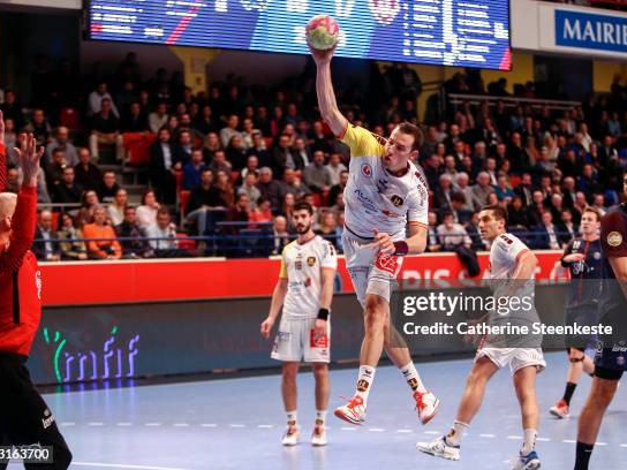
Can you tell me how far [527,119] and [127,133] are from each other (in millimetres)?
10684

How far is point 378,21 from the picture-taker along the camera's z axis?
17.6 metres

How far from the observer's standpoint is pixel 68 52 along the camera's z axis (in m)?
22.8

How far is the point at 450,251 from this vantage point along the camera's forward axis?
19.8 meters

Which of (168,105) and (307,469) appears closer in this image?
(307,469)

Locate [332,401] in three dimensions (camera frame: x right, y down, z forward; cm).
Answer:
(23, 206, 1339)

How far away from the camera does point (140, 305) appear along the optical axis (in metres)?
15.4

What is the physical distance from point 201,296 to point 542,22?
9.93 metres

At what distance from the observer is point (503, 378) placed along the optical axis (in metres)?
16.0

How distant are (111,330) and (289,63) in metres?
11.9

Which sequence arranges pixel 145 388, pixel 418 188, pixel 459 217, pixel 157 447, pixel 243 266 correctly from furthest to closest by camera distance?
pixel 459 217 → pixel 243 266 → pixel 145 388 → pixel 157 447 → pixel 418 188

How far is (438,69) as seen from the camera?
27309mm

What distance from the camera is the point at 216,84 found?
22.4 metres

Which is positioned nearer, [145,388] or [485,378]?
[485,378]

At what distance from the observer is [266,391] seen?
47.8 ft

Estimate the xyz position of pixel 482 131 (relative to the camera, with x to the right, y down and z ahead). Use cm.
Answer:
(387, -236, 2480)

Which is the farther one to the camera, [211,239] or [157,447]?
[211,239]

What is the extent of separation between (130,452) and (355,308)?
7610 mm

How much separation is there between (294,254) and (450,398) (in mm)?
3489

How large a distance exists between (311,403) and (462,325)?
212 centimetres

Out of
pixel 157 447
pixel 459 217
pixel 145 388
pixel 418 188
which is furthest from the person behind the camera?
pixel 459 217

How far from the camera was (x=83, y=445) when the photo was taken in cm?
1059

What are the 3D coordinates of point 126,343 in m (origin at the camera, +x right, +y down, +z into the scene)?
(-2.63, 1.53, 15.28)
